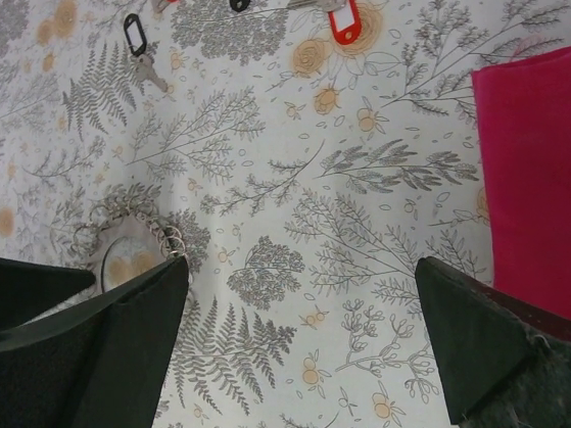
Input: Could you estimate how far the point at (185, 206) is from the camera? [cm] No need to be exact.
Output: 37 centimetres
Input: How much distance separates the camera from the point at (143, 402)? [cm] No need to be exact.
Output: 11 centimetres
Input: Work out how far the point at (185, 206) is from the point at (143, 402). [cm] No need to be exact.
Output: 27 centimetres
Input: Which is more close to camera, the point at (276, 418) or the point at (509, 284)?
Output: the point at (509, 284)
